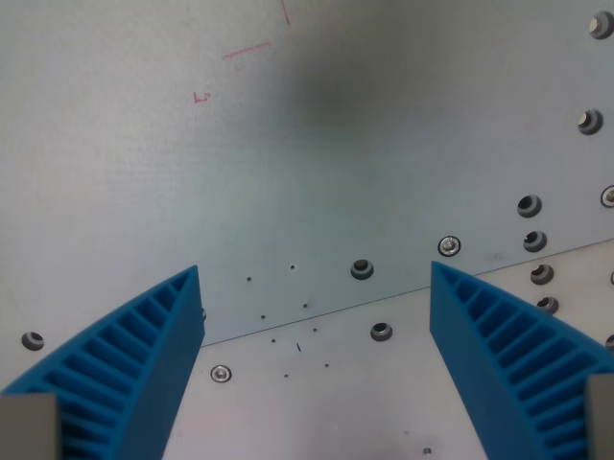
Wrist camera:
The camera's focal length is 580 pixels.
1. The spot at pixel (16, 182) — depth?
47.6 cm
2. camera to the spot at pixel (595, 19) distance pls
43.5 cm
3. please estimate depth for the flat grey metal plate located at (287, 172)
47.6 cm
